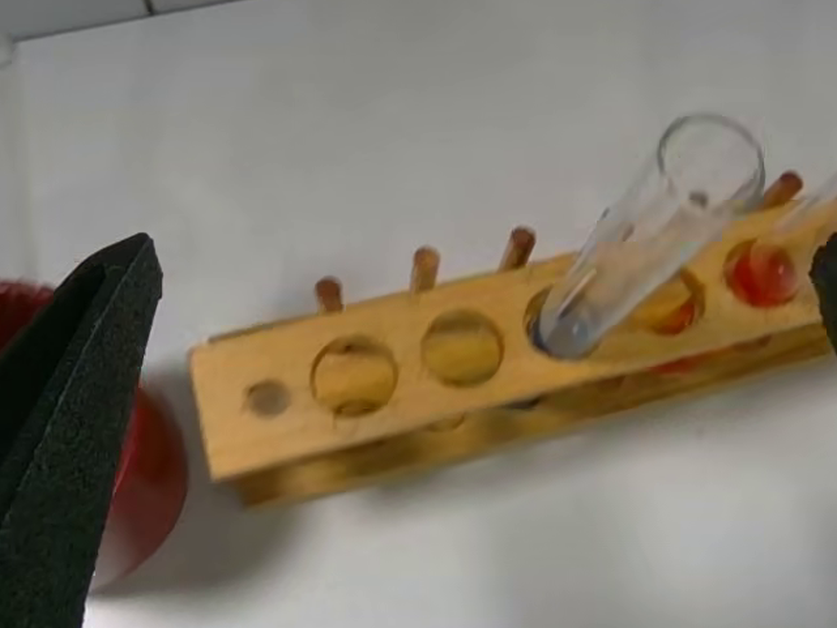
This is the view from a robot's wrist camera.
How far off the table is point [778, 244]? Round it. 0.09 metres.
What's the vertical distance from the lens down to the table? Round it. 0.31 metres.
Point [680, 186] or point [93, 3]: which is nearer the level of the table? Point [93, 3].
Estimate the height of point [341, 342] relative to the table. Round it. 0.09 metres.
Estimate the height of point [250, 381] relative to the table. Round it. 0.09 metres.
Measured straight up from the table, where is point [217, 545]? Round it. 0.00 metres.
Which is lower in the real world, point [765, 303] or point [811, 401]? Point [811, 401].
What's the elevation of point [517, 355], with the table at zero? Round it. 0.09 metres.
